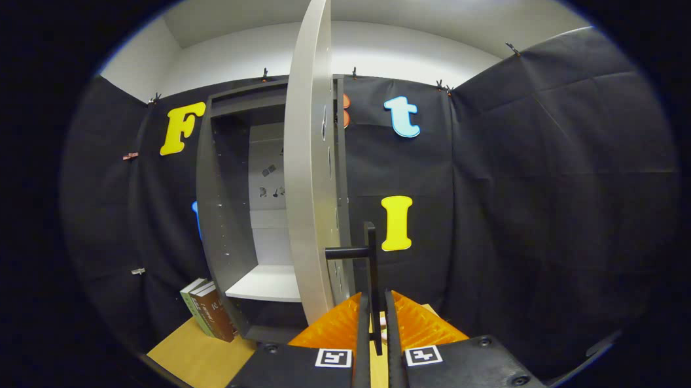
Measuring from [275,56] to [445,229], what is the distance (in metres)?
1.591

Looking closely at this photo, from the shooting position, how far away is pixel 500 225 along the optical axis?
770 millimetres

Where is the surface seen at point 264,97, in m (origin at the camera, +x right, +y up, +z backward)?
(-0.220, 0.288, -0.478)

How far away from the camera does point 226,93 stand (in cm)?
46.2

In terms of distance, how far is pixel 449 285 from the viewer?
1105 millimetres

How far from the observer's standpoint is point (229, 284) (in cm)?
50.6

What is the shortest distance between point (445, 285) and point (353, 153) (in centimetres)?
105.6

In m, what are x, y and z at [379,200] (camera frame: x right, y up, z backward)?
(0.166, -0.035, -1.056)

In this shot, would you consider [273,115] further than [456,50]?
No

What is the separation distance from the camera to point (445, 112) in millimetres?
1129

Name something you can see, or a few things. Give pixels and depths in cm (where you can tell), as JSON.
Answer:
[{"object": "cabinet door", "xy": [307, 173]}, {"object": "white shelf", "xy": [266, 284], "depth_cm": 54.9}, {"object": "wooden bench", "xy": [194, 359]}, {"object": "door handle", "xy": [371, 264]}]

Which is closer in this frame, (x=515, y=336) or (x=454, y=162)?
(x=515, y=336)

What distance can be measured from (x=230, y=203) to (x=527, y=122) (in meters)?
1.119

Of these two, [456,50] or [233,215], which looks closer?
[233,215]

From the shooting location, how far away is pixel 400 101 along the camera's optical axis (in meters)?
1.073

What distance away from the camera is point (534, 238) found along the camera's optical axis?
1.832 ft

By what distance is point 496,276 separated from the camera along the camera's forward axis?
0.752m

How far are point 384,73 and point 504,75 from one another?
0.731m
